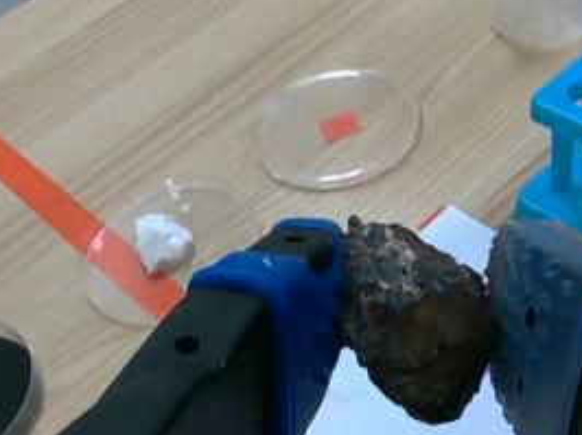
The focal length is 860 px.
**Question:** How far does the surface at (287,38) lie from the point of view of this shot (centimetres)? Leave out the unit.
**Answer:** 54.3

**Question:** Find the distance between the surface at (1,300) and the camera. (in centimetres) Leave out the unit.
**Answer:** 43.8

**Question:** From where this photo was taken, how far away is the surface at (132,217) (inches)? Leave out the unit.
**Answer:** 18.1

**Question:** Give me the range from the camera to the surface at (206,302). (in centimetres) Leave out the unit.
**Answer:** 10.8

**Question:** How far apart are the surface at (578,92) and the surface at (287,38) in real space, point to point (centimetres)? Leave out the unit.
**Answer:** 23.5

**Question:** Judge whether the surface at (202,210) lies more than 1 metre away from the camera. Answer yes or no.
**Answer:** No

